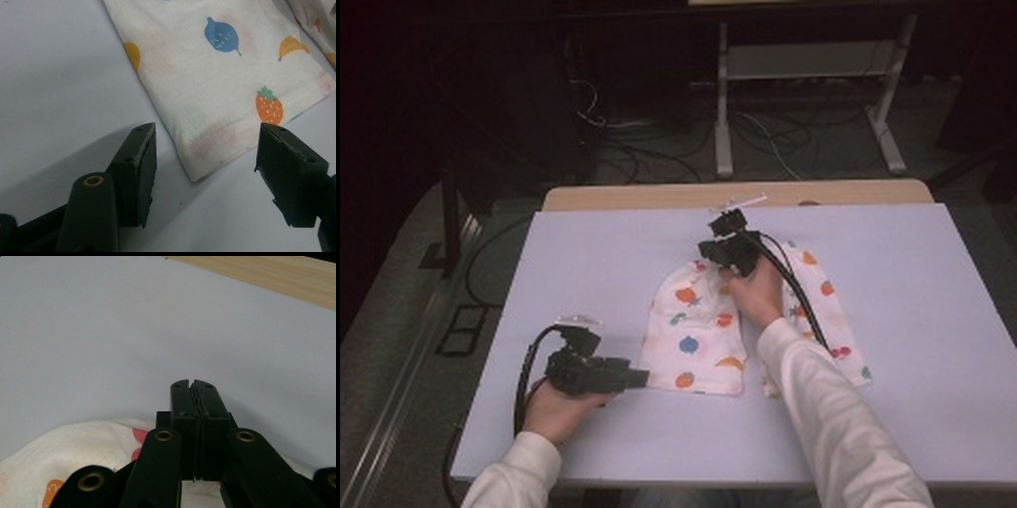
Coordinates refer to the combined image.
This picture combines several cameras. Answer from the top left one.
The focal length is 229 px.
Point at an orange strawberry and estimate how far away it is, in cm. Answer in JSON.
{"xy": [269, 105], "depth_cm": 15.6}
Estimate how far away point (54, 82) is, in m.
0.105
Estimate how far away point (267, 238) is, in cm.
12.3
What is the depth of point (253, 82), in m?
0.159
